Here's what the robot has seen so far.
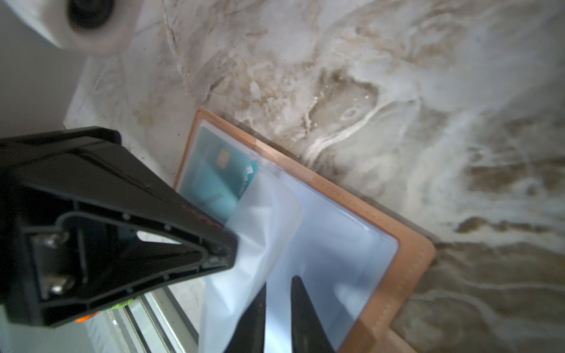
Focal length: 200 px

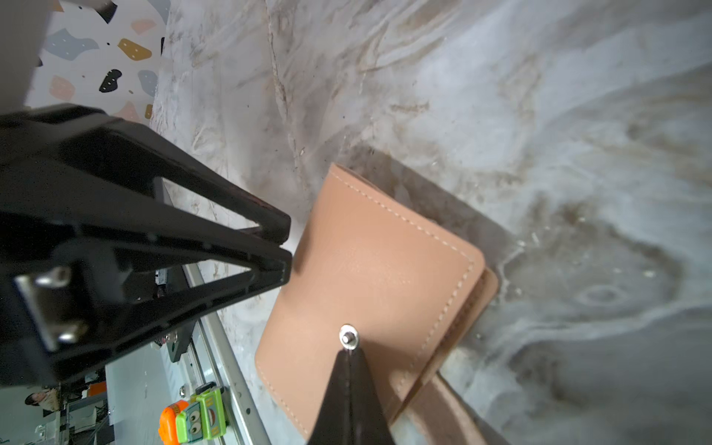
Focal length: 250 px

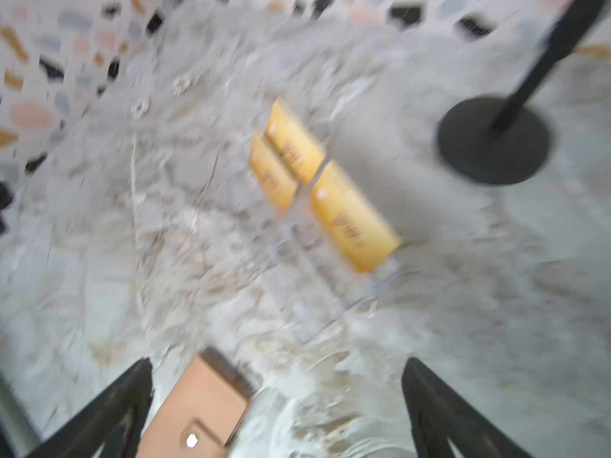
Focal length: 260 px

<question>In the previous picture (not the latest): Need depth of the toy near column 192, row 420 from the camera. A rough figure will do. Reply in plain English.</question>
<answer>It's 18 cm away.</answer>
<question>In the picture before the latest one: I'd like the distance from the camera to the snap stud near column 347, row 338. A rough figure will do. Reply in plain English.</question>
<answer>Roughly 10 cm from the viewpoint.</answer>
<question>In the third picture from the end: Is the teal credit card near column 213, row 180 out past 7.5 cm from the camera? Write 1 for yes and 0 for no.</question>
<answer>1</answer>
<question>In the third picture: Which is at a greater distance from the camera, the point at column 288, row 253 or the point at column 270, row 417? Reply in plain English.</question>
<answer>I'd go with the point at column 288, row 253.</answer>
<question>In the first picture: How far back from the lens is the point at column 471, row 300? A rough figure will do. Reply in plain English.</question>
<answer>Roughly 8 cm.</answer>
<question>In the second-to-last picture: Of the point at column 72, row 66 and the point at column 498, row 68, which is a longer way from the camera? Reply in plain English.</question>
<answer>The point at column 72, row 66 sits farther back.</answer>
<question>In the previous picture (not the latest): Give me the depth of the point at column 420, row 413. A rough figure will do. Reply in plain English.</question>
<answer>The depth is 9 cm.</answer>
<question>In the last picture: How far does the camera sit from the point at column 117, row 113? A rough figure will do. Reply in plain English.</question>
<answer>Roughly 45 cm from the viewpoint.</answer>
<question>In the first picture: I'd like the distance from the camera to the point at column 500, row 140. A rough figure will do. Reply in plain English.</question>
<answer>Maybe 7 cm.</answer>
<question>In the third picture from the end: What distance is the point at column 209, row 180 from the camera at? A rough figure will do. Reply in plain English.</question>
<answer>Around 13 cm.</answer>
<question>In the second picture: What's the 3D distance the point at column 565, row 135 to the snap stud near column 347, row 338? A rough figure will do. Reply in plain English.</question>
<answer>Estimated: 9 cm.</answer>
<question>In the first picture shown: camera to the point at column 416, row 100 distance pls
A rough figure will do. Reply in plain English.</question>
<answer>9 cm, roughly.</answer>
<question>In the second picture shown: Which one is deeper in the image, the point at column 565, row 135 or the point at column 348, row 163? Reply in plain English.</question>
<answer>It would be the point at column 348, row 163.</answer>
